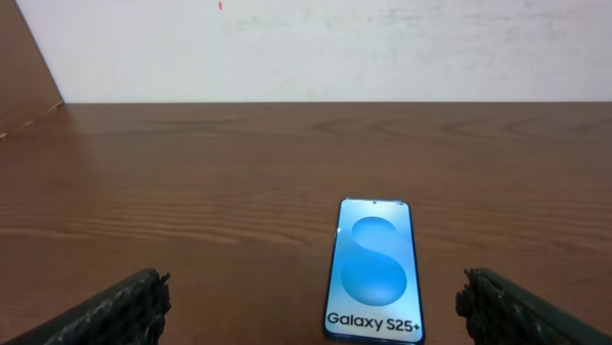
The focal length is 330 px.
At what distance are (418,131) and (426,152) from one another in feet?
0.194

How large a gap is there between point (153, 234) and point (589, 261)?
41.7cm

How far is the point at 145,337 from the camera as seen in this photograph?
0.090m

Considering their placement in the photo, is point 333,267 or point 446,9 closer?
point 333,267

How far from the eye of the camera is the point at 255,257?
1.029 ft

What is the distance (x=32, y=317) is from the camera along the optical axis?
0.891ft

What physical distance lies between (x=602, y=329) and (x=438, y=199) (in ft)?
0.561

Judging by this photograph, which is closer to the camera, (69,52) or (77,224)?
(77,224)

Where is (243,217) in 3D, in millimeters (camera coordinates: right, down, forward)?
(-68, 48, 361)

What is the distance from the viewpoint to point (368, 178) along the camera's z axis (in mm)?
408

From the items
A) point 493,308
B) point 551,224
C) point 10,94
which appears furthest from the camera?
point 10,94

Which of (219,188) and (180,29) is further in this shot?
(180,29)

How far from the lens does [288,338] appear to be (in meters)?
0.248

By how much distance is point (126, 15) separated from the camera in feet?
1.824

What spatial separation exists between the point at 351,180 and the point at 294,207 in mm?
83

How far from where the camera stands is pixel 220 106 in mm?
610

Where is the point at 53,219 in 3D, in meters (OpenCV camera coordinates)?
(-0.280, 0.052, 0.371)

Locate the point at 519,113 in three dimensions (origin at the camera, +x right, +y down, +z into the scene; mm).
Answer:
(355, -99, 543)

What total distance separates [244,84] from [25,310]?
0.442 meters

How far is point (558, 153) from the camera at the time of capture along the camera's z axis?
17.28 inches

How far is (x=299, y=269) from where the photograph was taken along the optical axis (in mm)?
300

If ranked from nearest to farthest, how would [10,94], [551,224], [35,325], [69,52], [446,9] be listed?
[35,325] < [551,224] < [446,9] < [10,94] < [69,52]

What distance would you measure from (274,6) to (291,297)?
44.8 centimetres
